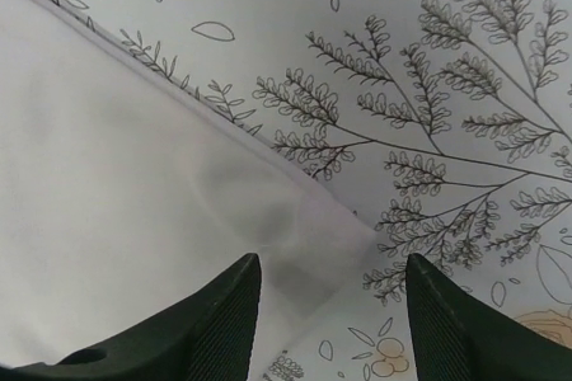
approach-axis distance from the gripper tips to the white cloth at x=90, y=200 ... 20mm.
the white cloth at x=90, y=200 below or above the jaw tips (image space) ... Above.
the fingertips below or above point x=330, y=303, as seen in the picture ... Above.
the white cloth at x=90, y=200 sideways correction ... 77mm left.
